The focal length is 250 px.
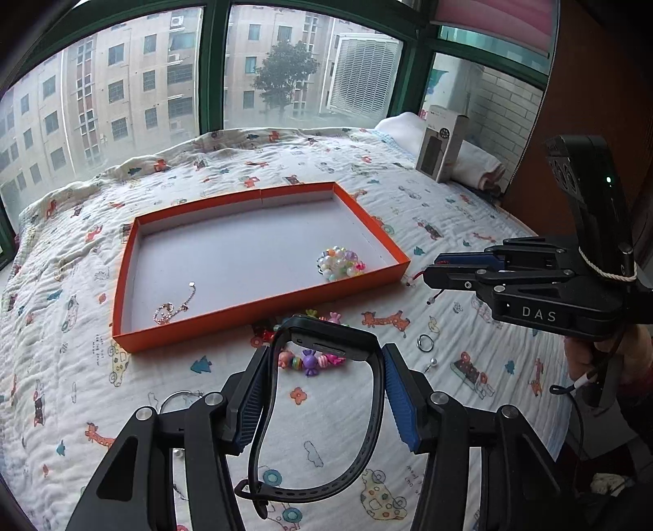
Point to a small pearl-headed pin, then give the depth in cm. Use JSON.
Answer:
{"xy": [431, 363], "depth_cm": 21.0}

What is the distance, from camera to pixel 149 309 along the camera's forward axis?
0.208 metres

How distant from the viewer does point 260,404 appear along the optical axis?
0.090 meters

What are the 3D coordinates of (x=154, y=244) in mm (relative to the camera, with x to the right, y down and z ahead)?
(-223, -51, 267)

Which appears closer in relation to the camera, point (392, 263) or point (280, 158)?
point (392, 263)

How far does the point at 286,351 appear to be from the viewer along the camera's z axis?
20.1 centimetres

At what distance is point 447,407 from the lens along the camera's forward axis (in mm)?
70

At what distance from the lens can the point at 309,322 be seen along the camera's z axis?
0.115 meters

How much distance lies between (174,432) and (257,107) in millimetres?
653

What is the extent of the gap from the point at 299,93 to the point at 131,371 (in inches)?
27.01

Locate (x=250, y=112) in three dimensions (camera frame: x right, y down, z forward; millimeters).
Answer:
(-187, -417, 486)

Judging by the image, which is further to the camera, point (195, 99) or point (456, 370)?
point (195, 99)

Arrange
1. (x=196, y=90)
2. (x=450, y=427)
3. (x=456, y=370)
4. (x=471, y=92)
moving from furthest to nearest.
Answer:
1. (x=471, y=92)
2. (x=196, y=90)
3. (x=456, y=370)
4. (x=450, y=427)

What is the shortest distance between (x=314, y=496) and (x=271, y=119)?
0.698 metres

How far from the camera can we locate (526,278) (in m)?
0.112

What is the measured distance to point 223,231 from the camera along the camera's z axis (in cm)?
29.8

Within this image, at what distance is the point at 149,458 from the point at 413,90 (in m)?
0.978

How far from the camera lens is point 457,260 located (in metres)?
0.181

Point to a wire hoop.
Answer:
(180, 398)
